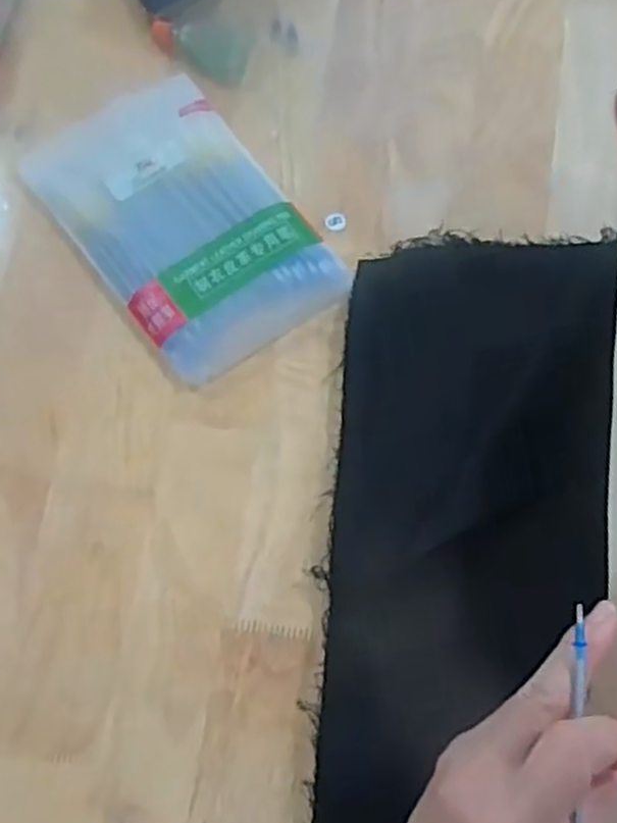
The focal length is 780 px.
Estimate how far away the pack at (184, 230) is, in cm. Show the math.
Opposite edges: (97, 113), (274, 341)
Real size ≈ 16.7 cm
Apparent size = √((274 − 97)² + (341 − 113)²) = 289 px
Depth = focal length × real size ÷ apparent size = 780 × 16.7 ÷ 289 = 45.1 cm
